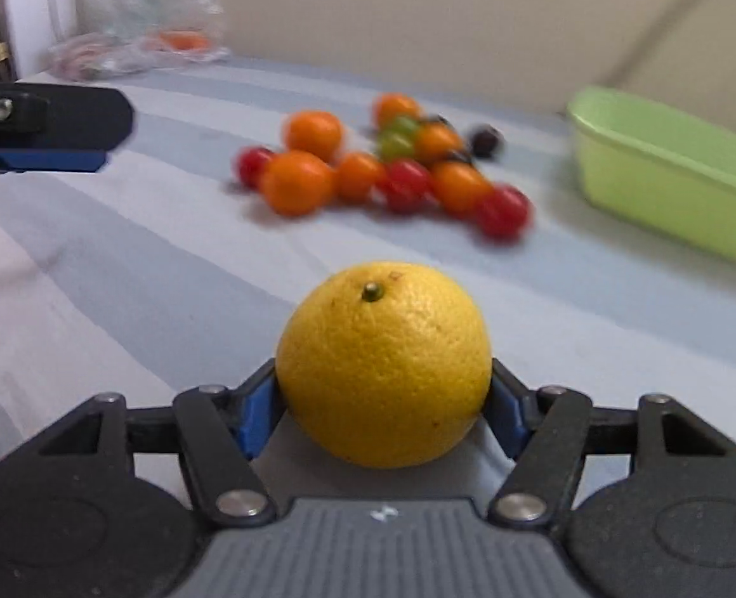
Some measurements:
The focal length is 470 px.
What's the distance to point (216, 465) from the camera position? (in inches) Roughly is fine.
Answer: Roughly 3in.
Between point (180, 224) and point (414, 347), how far is it? (in inches) Roughly is fine.
Answer: Roughly 7in.
Depth estimate for point (488, 269), please. (in inches) Roughly is fine.
Answer: Roughly 8in.
When you look at this picture and think about how far things are from the camera, which would you say is nearer, point (93, 272) or point (407, 47)?
Answer: Point (93, 272).
Please give distance of point (488, 269) from point (407, 47). (in inches) Roughly is fine.
Answer: Roughly 14in.
